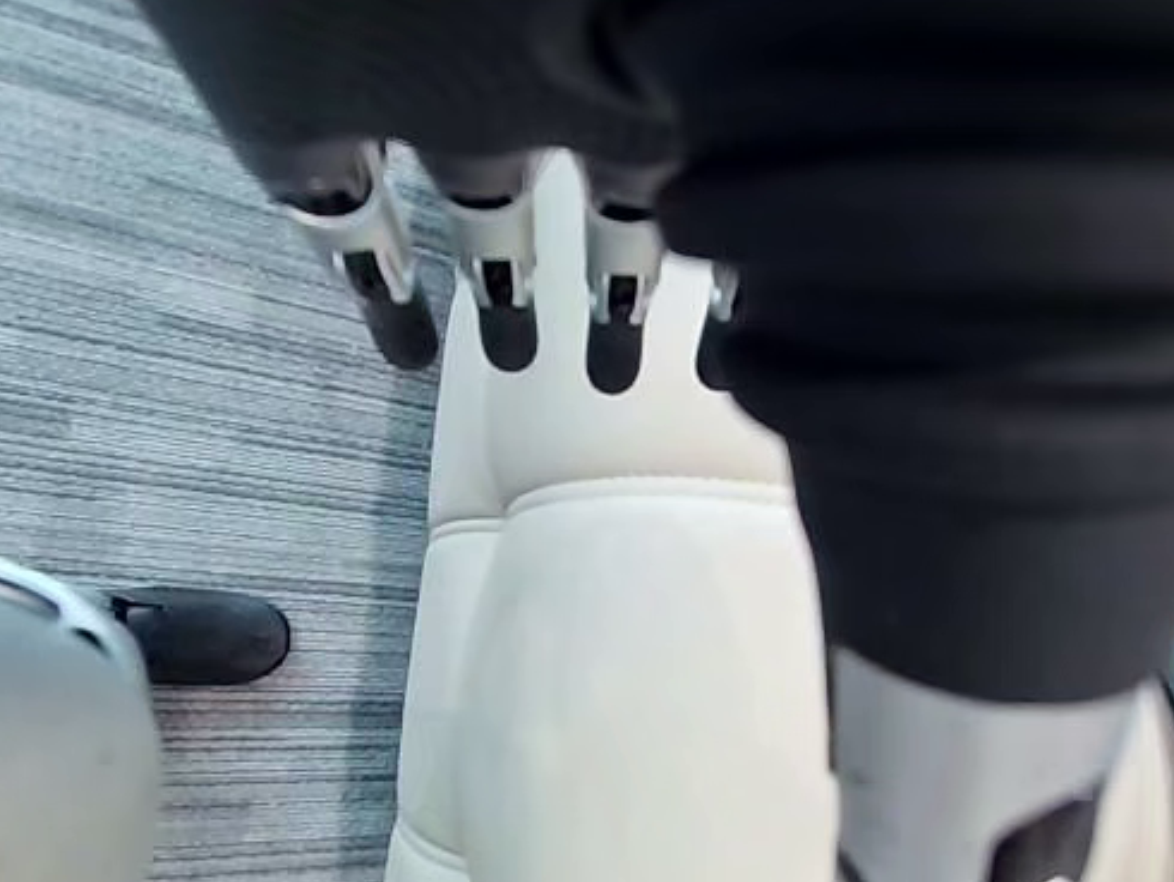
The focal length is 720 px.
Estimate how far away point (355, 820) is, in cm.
54.0
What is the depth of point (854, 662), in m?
0.065
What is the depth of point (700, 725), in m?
0.273
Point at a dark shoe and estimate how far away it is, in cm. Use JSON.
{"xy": [197, 633], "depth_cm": 49.8}
